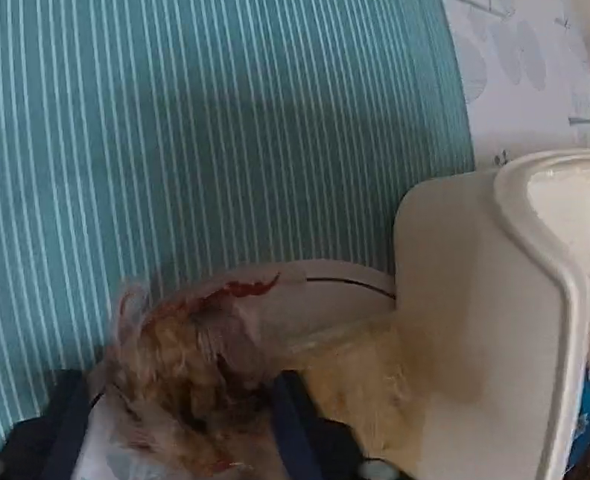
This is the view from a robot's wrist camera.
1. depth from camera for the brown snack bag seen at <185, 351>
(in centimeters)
~10.9 cm
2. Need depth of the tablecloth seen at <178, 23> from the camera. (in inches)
~5.3 in
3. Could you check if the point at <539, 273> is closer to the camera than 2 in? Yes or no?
No
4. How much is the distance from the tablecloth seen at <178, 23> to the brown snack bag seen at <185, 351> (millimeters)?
~102 mm
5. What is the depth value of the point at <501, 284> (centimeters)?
~12.8 cm
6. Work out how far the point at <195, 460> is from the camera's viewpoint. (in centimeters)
~11.1 cm
